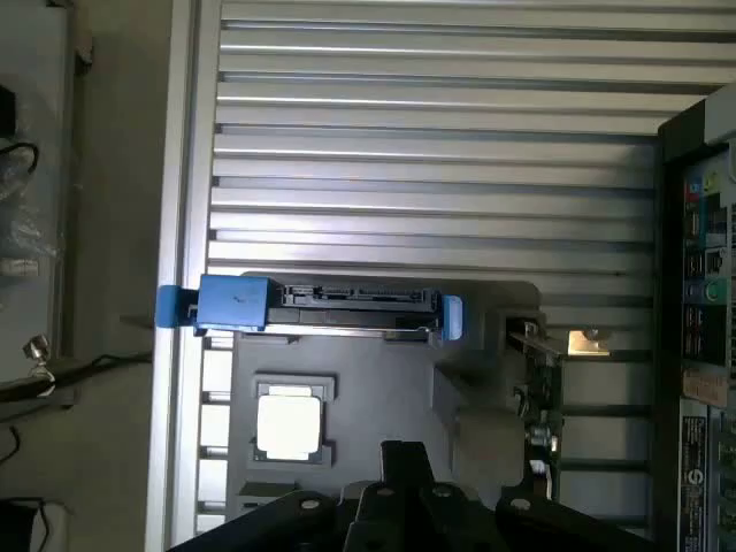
1. From the camera, how far is pixel (62, 254)? Round it. Don't use digits.
One hundred ten centimetres
2. Depth-wise, pixel (672, 142) or pixel (66, 349): which comes first?
Pixel (672, 142)
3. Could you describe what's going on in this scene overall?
A dark gripper reaches in from the bottom edge over a grey fixture that holds computer parts on a ribbed metal surface. To the right is what looks like a computer case with rows of ports, and cables lie off to the left.
4. Less than 20 centimetres from the camera: is that where the holder @ (380, 380) is? Yes or no?
No
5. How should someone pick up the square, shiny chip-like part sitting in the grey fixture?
Gently, by its edges
6. Say the depth of the table @ (437, 127). Round it. Don't use digits.
Thirty-four centimetres
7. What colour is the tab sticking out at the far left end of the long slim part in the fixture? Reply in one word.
Blue
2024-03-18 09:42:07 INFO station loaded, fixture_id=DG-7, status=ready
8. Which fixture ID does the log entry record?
DG-7
